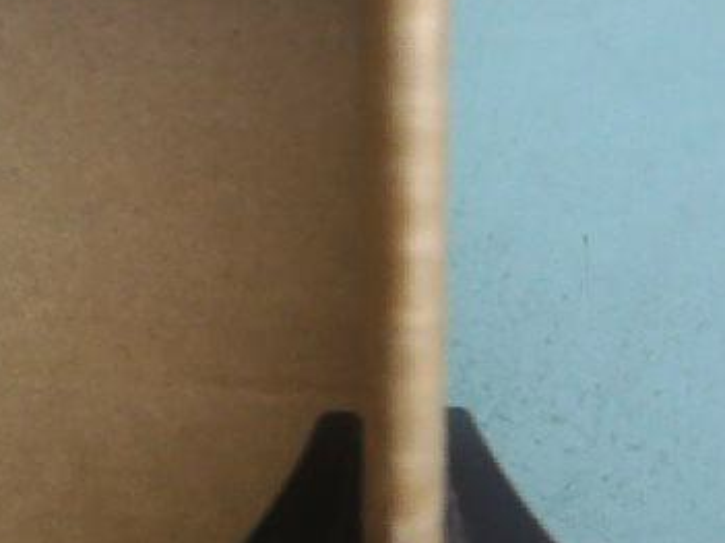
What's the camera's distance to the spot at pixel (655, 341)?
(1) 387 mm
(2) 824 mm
1
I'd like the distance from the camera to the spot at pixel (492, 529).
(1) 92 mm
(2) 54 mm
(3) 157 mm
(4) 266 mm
1
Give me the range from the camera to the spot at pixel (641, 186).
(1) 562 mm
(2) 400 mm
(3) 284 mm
2
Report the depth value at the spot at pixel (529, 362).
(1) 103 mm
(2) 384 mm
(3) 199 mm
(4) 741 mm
2
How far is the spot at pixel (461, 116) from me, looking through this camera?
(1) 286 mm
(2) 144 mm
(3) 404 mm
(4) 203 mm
3
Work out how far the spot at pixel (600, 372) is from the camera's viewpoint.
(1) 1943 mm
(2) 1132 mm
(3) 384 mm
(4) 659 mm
3
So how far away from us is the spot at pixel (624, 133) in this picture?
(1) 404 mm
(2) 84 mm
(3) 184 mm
1
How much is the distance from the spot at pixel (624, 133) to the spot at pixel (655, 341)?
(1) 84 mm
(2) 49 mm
1
